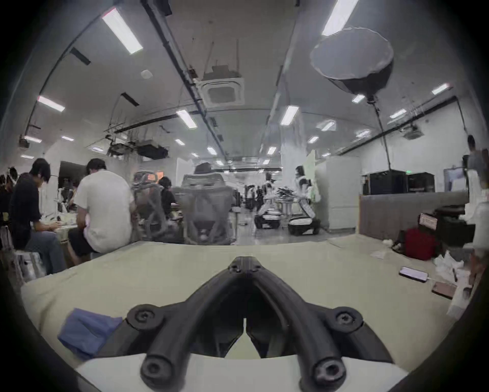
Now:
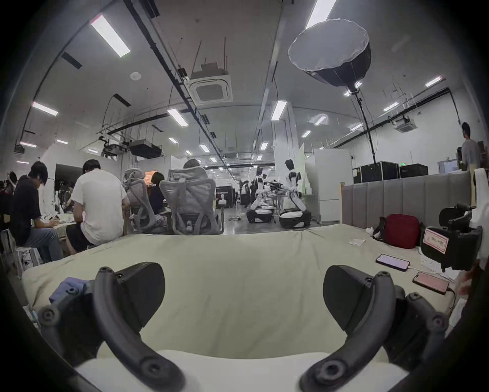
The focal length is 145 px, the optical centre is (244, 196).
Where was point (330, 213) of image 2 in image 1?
[338, 221]
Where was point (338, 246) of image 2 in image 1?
[361, 259]
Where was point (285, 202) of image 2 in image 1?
[293, 208]
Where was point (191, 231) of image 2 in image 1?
[205, 240]
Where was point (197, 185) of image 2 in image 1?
[214, 193]
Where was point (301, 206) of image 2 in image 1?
[310, 213]
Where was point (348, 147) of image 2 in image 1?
[357, 154]
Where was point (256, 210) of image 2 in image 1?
[263, 215]
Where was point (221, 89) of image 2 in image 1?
[233, 92]
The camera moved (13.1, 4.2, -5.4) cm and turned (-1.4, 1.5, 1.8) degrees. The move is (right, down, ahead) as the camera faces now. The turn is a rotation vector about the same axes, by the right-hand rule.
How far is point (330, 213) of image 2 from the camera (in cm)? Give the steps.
Same point in image 1: (338, 221)
Lens distortion: too large to triangulate
Depth by eye ≈ 300.4 cm
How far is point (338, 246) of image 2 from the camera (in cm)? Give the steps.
Same point in image 1: (361, 259)
Lens distortion: too large to triangulate
Depth by eye ≈ 65.9 cm
